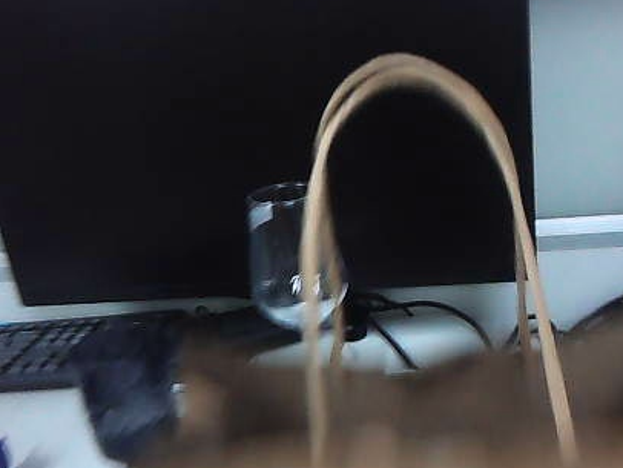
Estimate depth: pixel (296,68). 635 mm.
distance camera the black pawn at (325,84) No black pawn in this image.
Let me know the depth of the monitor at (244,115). 662 mm.
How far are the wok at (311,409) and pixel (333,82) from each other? Can't see any wok.
